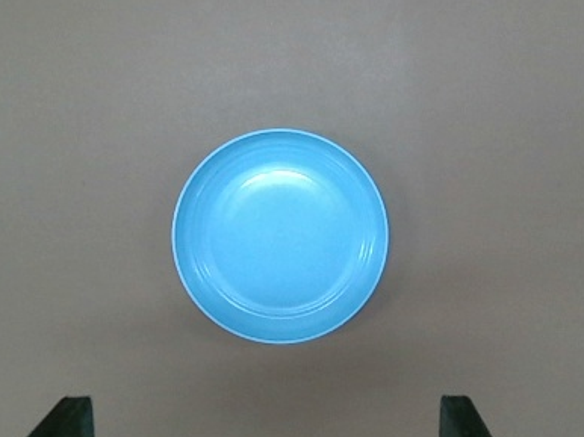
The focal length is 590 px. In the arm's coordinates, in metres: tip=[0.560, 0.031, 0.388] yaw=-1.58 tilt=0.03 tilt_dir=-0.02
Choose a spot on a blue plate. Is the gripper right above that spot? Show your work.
Blue plate: pixel (279, 218)
Going straight down, the gripper lands at: (295, 227)
Gap right in the picture ≈ -0.015 m
Gap up in the picture ≈ 0.009 m
Picture right, in the arm's axes = (cos(yaw), sin(yaw)) = (cos(-1.58), sin(-1.58)) = (-0.009, -1.000)
Picture up, in the arm's axes = (-sin(yaw), cos(yaw)) = (1.000, -0.009)
Move = gap right × picture right + gap up × picture up = -0.015 × (-0.009, -1.000) + 0.009 × (1.000, -0.009) = (0.009, 0.015) m
Target = tip + move = (0.560, 0.031) + (0.009, 0.015) = (0.569, 0.046) m
Length of the move = √(0.009² + 0.015²) = 0.017 m
Lined up (within 0.02 m)? 0.017 < 0.02, so yes
